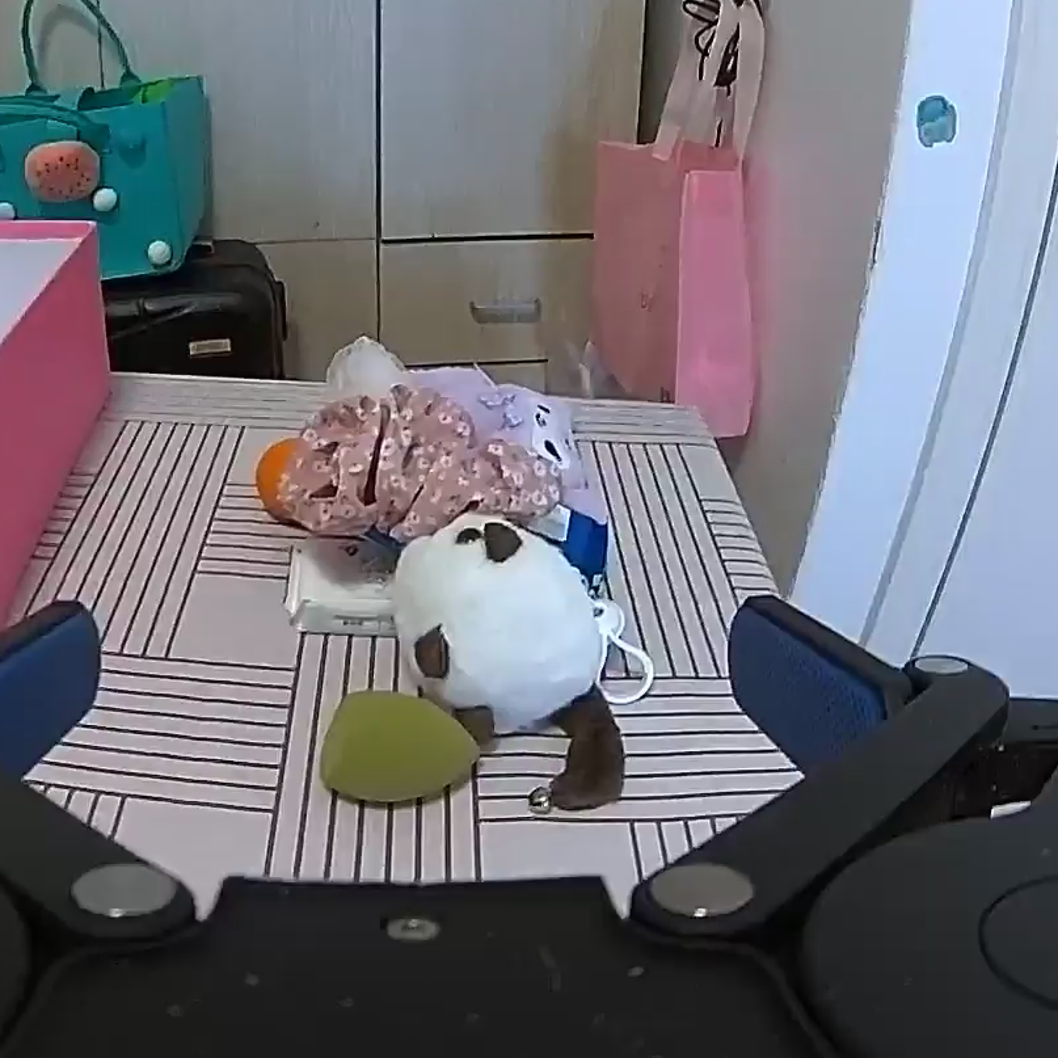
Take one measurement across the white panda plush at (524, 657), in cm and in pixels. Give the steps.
Actual size: about 6.7 cm
Endpoints: (463, 724), (588, 589)
Size in pixels = sqrt((588 - 463)^2 + (724 - 589)^2) = 184 px
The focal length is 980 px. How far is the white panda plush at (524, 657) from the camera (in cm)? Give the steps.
Distance from the camera = focal length * actual size / size in pixels = 980 * 6.7 / 184 = 35.7 cm
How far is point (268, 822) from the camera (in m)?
0.321
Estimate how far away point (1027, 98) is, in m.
0.597
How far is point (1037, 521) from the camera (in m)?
0.751
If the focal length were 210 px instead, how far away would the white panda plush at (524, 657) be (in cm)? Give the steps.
Distance from the camera = focal length * actual size / size in pixels = 210 * 6.7 / 184 = 7.6 cm
